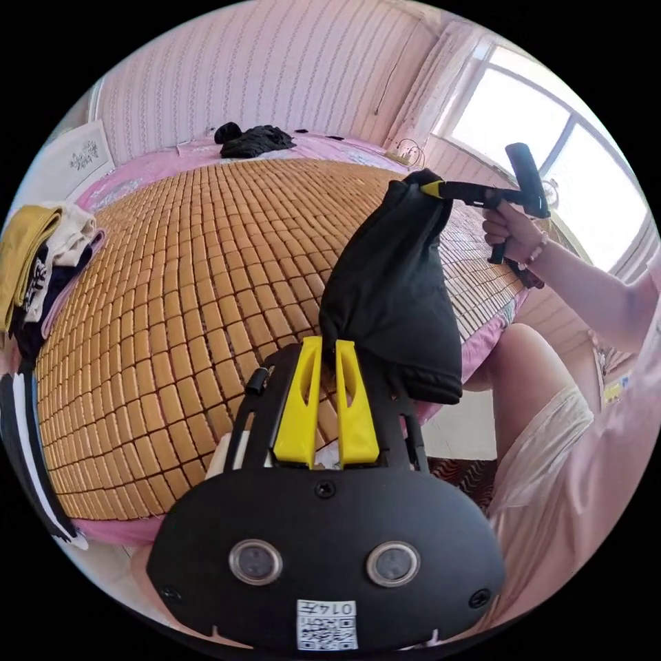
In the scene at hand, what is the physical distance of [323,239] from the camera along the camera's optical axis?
1.058 ft

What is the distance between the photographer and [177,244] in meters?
0.248

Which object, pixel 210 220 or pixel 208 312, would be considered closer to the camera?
pixel 208 312

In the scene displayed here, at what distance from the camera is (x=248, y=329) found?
0.214m

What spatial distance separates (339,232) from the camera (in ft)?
1.143

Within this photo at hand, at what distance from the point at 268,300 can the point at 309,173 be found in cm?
55.0

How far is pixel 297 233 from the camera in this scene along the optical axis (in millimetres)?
319

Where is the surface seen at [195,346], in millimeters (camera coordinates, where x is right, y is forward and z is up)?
(-157, 189, -11)

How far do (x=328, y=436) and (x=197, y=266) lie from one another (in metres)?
0.288

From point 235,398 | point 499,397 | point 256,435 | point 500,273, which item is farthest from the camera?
point 500,273

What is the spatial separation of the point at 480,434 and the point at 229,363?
49.02 inches

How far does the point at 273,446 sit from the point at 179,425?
0.552ft

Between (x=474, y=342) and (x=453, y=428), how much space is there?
74.8 centimetres

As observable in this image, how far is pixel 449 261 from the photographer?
41.4 cm

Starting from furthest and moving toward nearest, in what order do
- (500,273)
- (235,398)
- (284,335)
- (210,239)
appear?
(500,273) > (210,239) > (284,335) > (235,398)

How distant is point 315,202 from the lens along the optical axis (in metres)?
0.396

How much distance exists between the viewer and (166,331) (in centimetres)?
18.6

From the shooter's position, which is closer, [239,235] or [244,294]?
[244,294]

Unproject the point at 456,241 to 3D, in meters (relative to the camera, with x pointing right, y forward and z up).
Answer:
(0.397, 0.501, 0.308)

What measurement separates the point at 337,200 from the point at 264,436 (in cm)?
53.1

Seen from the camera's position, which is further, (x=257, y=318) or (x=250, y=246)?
(x=250, y=246)

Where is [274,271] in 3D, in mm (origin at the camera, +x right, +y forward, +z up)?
(-84, 261, 94)

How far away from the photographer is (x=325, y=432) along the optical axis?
0.600ft
